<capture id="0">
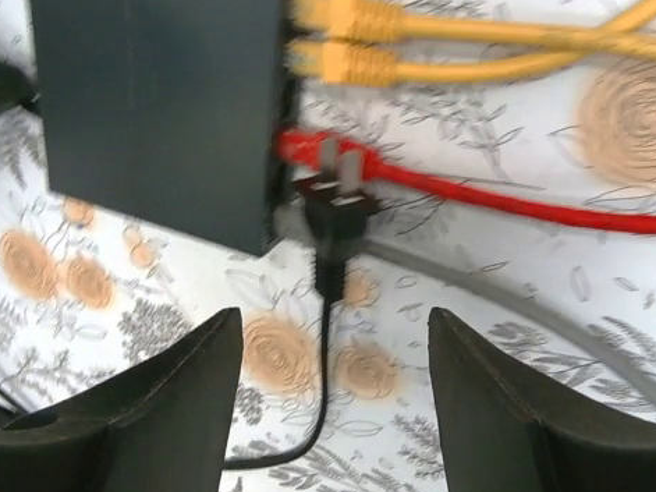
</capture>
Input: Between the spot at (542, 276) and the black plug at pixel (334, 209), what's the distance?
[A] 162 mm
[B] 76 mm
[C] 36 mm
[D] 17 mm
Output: [B]
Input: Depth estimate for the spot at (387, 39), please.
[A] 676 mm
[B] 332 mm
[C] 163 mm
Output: [C]
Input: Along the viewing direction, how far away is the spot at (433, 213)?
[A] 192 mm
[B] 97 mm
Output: [A]
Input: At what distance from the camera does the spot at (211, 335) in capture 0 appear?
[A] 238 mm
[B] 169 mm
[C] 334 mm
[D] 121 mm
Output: [D]
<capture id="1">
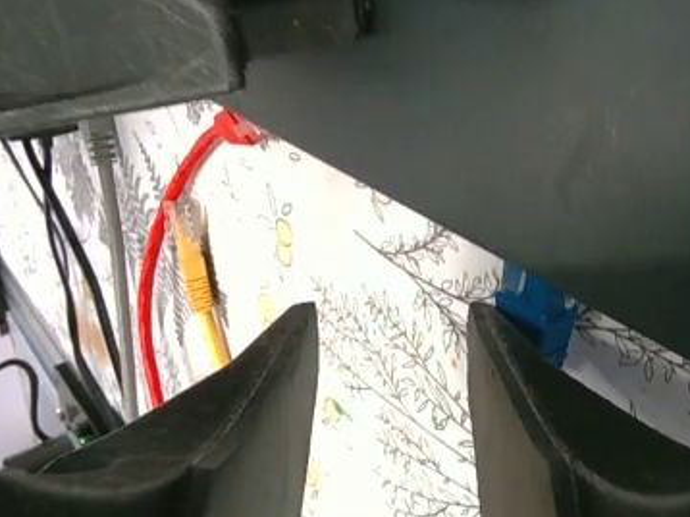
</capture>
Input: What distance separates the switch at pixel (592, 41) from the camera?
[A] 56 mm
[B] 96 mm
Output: [B]
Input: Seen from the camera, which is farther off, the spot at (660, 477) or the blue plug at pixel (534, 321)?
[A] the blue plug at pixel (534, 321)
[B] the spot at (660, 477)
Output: [A]
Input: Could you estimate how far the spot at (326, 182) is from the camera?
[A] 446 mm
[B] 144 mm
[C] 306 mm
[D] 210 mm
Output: [D]
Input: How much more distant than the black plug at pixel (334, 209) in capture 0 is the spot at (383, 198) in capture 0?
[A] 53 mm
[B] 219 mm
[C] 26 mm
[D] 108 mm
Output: [C]
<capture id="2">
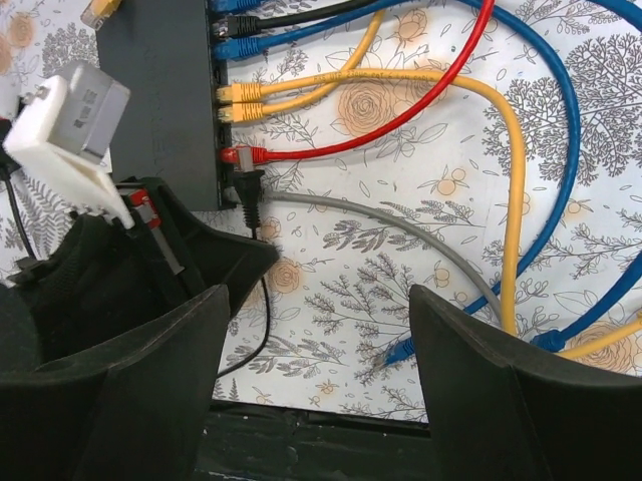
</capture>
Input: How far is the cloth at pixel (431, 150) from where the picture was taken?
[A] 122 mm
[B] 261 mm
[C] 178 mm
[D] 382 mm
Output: [B]
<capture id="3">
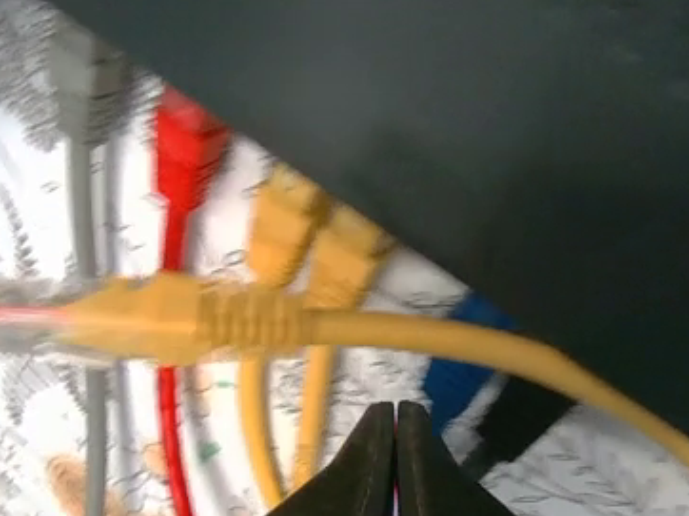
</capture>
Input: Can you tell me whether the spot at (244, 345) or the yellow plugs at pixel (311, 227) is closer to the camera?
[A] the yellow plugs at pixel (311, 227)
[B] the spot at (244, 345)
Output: [B]
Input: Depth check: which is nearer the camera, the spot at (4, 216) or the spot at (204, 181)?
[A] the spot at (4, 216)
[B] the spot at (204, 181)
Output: [B]
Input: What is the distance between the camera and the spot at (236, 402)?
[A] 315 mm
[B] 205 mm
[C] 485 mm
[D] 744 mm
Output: [B]
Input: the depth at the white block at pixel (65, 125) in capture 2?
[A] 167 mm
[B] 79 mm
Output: [A]
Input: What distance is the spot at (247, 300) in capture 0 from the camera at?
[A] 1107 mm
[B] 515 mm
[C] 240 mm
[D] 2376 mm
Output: [C]
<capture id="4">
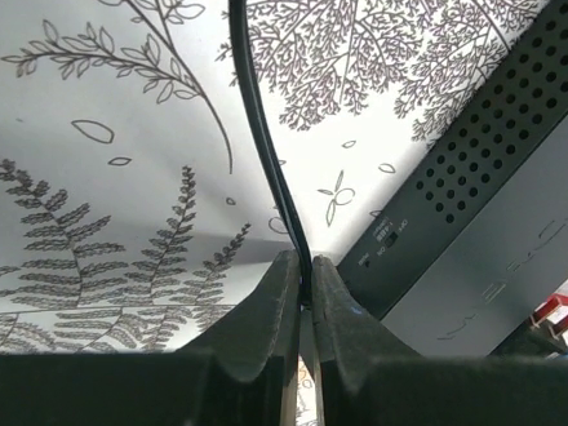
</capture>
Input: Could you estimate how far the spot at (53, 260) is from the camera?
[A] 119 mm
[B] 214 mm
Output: [A]
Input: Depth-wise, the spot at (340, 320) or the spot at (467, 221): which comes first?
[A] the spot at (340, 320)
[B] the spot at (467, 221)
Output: [A]
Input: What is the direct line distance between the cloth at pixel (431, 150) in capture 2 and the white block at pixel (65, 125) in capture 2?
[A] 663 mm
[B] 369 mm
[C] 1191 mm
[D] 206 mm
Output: [D]
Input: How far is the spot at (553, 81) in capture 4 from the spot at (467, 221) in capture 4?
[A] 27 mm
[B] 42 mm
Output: [B]
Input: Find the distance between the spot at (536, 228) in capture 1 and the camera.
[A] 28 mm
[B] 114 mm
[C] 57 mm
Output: [B]
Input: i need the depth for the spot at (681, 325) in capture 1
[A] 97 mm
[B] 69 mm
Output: [A]
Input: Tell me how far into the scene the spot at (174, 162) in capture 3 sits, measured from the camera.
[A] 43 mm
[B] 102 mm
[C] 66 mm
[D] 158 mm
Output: [D]
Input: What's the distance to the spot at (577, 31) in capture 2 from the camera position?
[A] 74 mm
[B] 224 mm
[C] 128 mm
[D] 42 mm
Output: [B]
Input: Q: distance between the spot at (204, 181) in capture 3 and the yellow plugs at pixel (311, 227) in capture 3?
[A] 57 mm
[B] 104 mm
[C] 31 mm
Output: [C]
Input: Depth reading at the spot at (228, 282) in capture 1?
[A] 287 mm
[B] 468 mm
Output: [A]
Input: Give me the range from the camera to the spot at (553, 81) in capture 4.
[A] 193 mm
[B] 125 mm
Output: [B]
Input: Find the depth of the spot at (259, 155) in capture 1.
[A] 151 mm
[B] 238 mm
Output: [B]
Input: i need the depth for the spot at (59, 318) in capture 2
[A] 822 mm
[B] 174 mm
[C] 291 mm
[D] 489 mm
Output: [B]
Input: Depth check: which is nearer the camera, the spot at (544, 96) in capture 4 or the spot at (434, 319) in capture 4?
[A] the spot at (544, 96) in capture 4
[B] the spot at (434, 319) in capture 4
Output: [A]
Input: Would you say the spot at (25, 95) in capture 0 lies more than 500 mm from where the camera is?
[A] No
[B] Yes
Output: [A]
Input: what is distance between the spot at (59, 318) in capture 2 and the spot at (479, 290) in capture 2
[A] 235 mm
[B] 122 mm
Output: [A]
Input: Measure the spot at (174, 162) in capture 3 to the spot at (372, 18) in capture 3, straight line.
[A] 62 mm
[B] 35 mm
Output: [A]
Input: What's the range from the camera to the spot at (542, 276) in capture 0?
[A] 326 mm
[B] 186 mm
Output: [B]
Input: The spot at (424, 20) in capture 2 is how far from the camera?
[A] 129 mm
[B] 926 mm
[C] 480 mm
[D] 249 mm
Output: [D]
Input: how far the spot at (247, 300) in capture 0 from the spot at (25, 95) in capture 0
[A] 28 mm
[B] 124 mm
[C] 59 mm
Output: [B]
